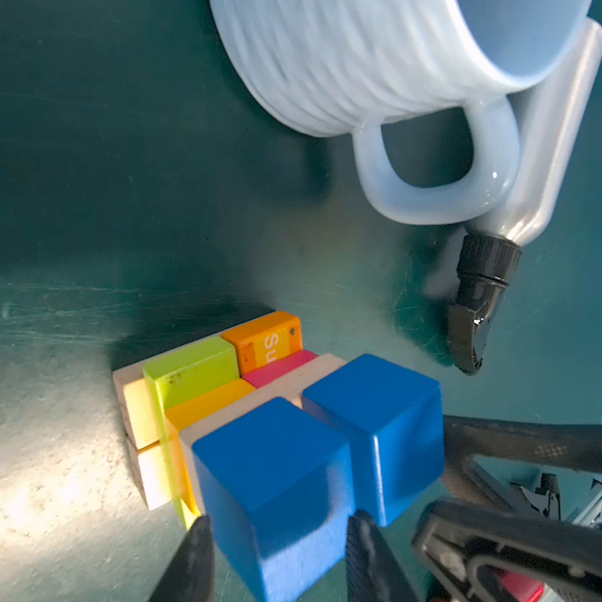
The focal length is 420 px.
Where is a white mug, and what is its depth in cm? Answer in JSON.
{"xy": [364, 39], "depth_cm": 11.0}
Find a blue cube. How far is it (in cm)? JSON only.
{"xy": [372, 400], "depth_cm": 12.4}
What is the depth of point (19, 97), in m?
0.122
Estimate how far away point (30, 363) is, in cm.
13.7
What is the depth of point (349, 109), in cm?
14.0
